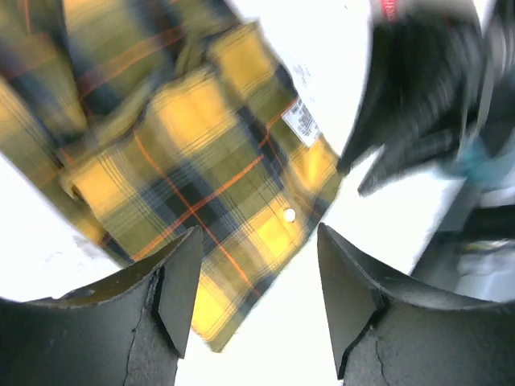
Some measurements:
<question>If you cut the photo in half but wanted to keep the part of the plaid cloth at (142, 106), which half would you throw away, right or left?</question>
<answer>right</answer>
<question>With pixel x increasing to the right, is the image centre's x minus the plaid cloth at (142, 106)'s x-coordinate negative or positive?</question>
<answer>positive</answer>
